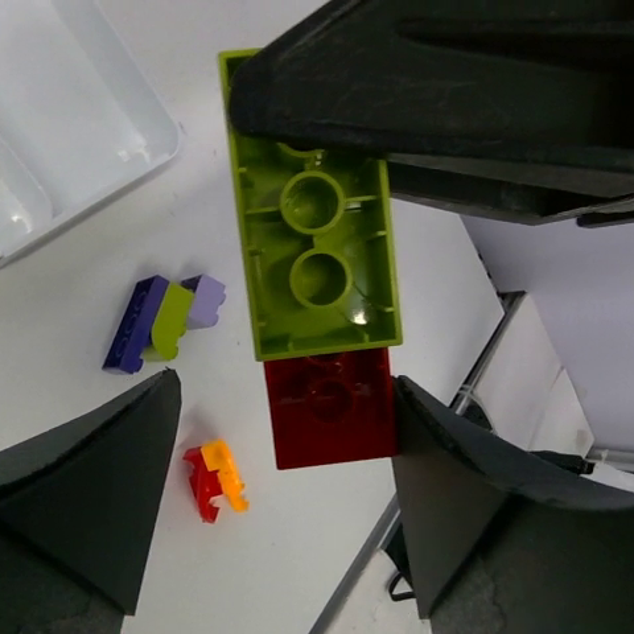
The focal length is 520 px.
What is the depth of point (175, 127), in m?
0.328
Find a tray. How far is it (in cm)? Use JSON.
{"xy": [21, 115], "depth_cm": 30.7}
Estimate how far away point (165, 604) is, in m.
0.341
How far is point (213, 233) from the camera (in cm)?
38.9
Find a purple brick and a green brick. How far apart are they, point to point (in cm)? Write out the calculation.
Purple brick: at (210, 293), depth ≈ 34.8 cm
Green brick: at (316, 230), depth ≈ 10.5 cm
Offset in the image plane ≈ 6.4 cm
Depth offset = 34.8 - 10.5 = 24.3 cm
Straight-line distance = sqrt(offset in the image plane^2 + depth offset^2) = sqrt(6.4^2 + 24.3^2) = 25.1 cm
